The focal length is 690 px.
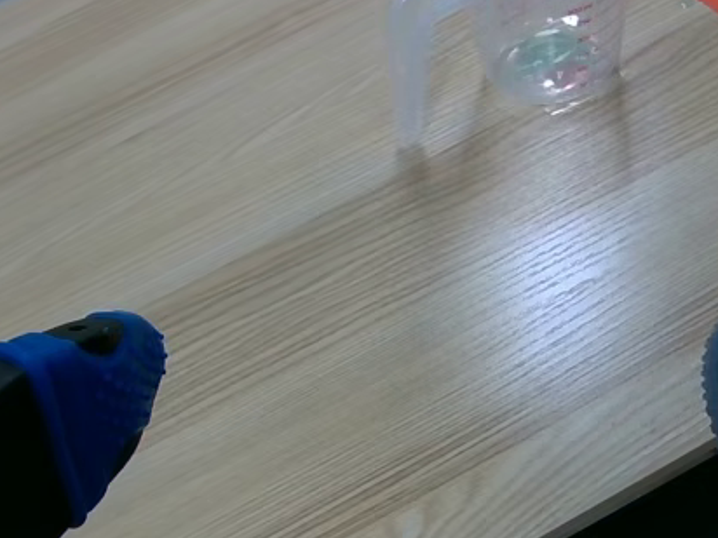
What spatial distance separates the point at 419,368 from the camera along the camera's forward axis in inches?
12.15

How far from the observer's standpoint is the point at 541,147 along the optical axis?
364 mm

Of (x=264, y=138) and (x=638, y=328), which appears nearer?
(x=638, y=328)

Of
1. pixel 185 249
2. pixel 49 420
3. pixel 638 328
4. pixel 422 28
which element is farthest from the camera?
pixel 185 249

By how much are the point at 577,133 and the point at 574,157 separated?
0.056 feet

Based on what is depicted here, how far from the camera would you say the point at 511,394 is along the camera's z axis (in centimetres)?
29.1

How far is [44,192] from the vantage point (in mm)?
445

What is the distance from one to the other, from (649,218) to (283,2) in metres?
0.31

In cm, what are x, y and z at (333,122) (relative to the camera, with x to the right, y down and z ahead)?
(-1.5, -8.7, 41.5)

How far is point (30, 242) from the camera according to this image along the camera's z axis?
42.1 cm

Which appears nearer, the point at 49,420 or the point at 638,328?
the point at 49,420

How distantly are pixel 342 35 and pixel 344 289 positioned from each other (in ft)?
0.66

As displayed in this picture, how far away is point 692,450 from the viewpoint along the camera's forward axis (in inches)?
10.22

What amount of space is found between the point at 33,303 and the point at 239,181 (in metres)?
0.14

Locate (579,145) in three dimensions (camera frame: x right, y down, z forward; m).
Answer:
(0.115, -0.064, 0.358)

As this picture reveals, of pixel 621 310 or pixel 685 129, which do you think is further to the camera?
pixel 685 129

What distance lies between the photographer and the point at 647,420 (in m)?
0.27

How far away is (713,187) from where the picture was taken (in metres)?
0.32

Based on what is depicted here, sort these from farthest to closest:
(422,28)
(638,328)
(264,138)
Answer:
(264,138) > (422,28) > (638,328)

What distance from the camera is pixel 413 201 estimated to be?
1.199 ft

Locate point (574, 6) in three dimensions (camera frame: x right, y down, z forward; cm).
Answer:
(9.9, -12.1, 31.8)

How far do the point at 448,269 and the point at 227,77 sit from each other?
0.736 feet

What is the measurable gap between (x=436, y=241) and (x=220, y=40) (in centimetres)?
24.5
